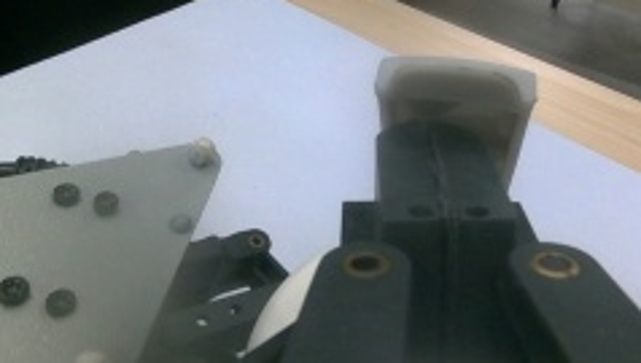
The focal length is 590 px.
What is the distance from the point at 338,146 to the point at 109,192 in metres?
0.25

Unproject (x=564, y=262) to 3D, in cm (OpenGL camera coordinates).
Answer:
(3.0, -1.0, -7.0)

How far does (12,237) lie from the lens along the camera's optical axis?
0.333ft

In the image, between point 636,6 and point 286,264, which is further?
point 636,6

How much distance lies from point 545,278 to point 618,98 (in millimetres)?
403

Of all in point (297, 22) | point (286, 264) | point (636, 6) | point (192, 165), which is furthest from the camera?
point (636, 6)

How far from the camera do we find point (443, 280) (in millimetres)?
82

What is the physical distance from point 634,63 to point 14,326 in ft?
5.79

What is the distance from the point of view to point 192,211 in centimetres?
11.8

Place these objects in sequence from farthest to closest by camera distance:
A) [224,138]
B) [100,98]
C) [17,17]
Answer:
[17,17] → [100,98] → [224,138]

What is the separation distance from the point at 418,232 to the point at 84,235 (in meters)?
0.06

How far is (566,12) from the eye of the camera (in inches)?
69.76

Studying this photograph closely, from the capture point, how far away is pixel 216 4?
0.50m

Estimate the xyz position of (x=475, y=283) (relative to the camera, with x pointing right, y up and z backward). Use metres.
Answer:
(0.021, -0.014, -0.081)

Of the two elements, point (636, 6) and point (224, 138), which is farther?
point (636, 6)

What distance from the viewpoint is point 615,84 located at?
58.10 inches

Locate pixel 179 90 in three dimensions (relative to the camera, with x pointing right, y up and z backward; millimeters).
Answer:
(-97, 64, -411)

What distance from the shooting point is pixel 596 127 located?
0.39 metres

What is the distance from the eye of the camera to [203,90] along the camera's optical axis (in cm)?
40.9

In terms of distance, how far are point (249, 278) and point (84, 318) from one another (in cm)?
9.9

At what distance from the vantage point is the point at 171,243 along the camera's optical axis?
0.365 feet

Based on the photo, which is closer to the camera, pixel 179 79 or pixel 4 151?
pixel 4 151
